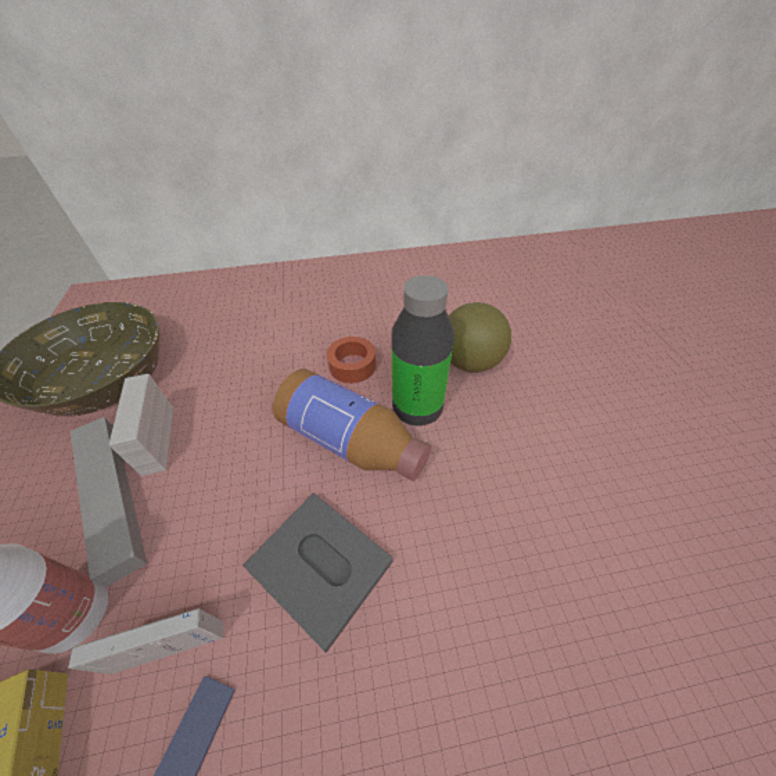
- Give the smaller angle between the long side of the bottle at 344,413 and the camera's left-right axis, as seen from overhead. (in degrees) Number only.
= 32
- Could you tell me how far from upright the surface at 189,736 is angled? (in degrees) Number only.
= 90
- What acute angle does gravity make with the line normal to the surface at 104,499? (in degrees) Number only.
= 0
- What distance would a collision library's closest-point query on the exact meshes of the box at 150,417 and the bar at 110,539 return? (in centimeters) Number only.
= 1
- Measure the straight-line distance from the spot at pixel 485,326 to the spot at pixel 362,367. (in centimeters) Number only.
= 12
